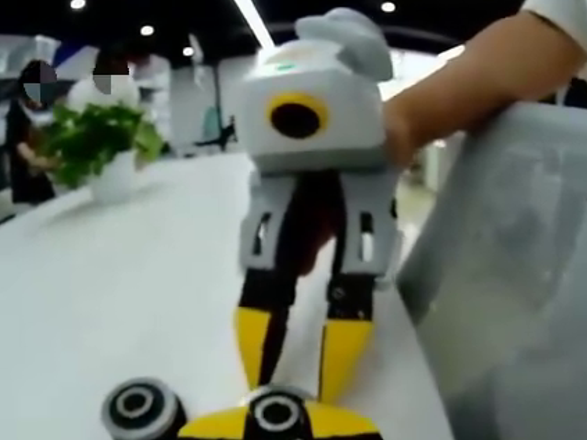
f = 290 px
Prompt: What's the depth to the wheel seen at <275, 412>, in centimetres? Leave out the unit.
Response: 11.1

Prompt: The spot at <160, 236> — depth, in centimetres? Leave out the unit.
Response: 39.4

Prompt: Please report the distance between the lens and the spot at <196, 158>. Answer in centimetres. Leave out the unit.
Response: 161.4

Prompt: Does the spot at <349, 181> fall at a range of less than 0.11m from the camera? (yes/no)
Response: No

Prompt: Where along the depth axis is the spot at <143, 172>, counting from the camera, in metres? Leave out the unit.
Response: 1.299

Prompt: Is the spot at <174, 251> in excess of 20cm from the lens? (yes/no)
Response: Yes

